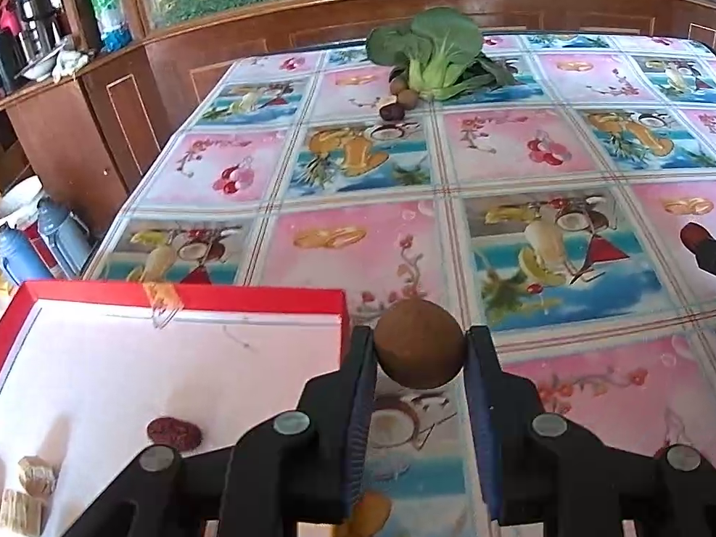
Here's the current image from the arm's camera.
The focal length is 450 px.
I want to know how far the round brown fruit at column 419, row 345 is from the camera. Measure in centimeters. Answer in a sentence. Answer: Looking through the camera, the round brown fruit at column 419, row 345 is about 10.5 centimeters away.
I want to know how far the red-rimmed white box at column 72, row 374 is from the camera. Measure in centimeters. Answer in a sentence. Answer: Looking through the camera, the red-rimmed white box at column 72, row 374 is about 20.6 centimeters away.
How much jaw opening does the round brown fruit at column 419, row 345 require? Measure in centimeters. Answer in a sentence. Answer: The estimated width of the round brown fruit at column 419, row 345 is 2.4 centimeters.
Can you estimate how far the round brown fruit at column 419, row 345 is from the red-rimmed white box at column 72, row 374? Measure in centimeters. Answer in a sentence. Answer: The vector from the red-rimmed white box at column 72, row 374 to the round brown fruit at column 419, row 345 has a length of 24.5 centimeters.
